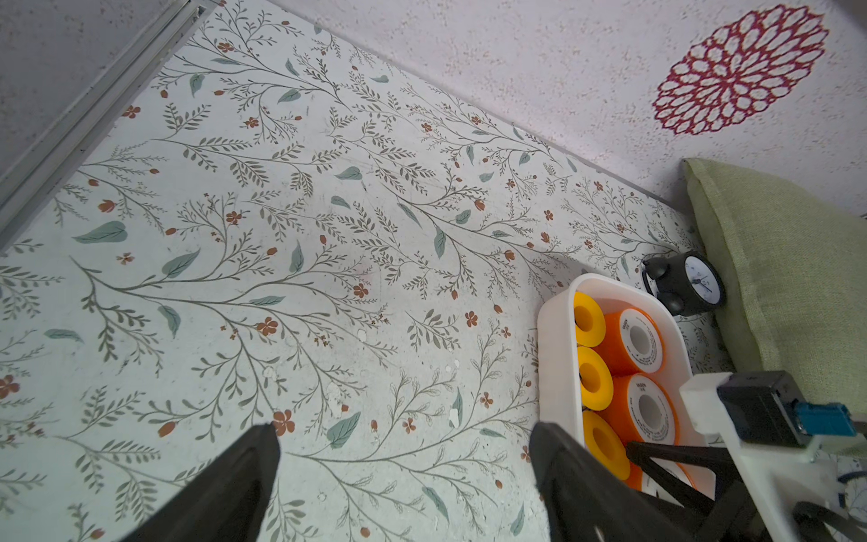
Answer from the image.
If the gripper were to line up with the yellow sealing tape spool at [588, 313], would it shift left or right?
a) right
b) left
a)
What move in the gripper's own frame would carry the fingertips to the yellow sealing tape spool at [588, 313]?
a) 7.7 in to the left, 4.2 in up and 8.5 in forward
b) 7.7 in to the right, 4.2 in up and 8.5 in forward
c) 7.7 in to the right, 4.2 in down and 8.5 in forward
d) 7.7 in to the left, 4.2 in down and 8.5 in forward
c)
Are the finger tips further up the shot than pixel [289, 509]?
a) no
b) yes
b)
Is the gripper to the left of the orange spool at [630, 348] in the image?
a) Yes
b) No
a)
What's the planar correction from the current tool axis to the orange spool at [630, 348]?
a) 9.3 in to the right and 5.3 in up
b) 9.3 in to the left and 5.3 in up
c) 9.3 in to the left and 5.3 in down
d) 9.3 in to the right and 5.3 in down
d)
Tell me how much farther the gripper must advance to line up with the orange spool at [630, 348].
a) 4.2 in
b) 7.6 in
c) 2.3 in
b)
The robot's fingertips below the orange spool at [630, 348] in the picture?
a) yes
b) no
a)
